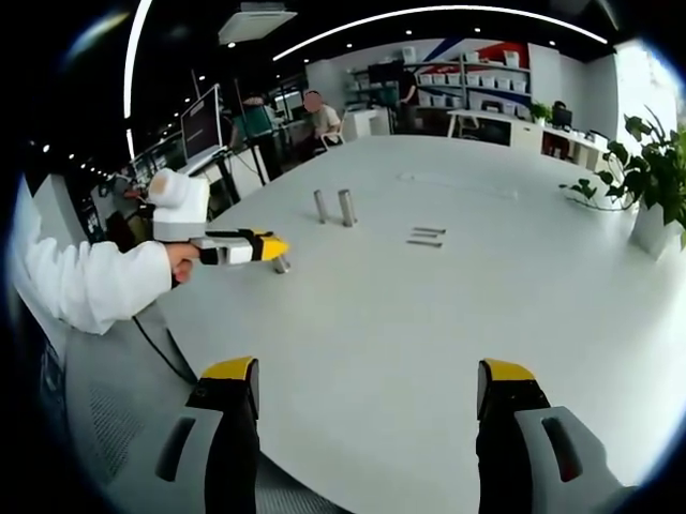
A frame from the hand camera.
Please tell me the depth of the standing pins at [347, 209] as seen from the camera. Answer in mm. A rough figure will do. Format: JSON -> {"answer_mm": 380}
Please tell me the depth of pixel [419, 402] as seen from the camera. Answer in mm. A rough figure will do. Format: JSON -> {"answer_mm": 168}
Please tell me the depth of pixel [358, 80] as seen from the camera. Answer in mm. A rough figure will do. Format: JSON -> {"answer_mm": 4227}
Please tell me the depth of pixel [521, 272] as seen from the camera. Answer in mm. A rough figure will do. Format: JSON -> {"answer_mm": 253}
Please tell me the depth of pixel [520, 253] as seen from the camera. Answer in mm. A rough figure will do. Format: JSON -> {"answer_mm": 280}
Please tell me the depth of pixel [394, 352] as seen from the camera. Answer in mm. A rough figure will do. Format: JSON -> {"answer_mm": 211}
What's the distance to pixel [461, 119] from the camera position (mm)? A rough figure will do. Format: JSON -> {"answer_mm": 3444}
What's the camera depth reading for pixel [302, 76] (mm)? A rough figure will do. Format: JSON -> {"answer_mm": 4212}
